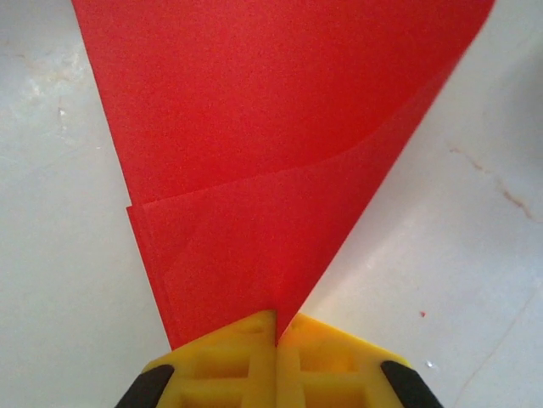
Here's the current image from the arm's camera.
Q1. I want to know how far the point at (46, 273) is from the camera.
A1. 0.086 meters

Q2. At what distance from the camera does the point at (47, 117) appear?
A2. 0.086 meters

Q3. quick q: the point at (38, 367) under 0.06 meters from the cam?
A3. nope

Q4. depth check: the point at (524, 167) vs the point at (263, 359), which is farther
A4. the point at (524, 167)

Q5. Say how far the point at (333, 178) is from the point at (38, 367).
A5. 0.094 meters

